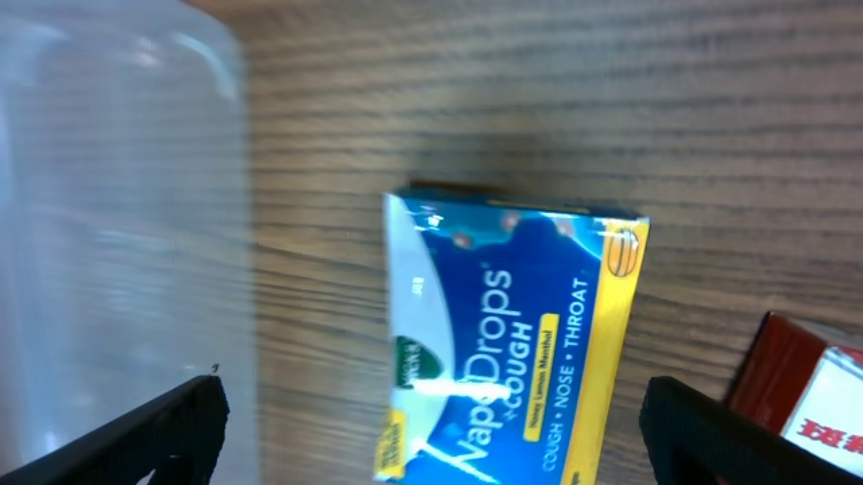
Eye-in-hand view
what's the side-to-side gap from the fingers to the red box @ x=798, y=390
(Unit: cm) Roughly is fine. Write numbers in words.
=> twelve centimetres to the right
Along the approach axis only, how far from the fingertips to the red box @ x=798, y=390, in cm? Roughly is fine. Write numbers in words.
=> three centimetres
